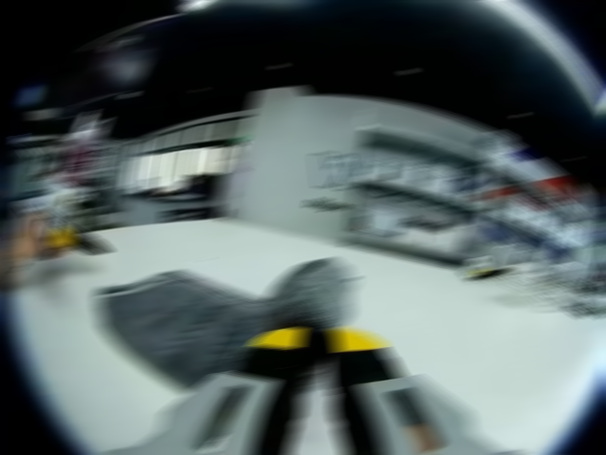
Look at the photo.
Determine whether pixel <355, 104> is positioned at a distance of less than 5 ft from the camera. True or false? false
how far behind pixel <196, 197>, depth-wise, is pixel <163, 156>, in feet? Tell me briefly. I'd say 6.2 ft.
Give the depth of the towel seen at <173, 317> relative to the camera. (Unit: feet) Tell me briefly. Somewhere near 0.6 ft.
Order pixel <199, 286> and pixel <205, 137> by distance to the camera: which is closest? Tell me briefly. Should be pixel <199, 286>.
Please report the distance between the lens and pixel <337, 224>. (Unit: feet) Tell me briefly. Approximately 8.6 ft.
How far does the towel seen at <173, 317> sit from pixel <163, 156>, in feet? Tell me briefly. Best guess: 18.7 ft.
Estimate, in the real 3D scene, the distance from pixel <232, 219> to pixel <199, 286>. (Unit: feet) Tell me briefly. approx 9.0 ft
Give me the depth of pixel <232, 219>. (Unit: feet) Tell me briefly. Its depth is about 9.5 ft.
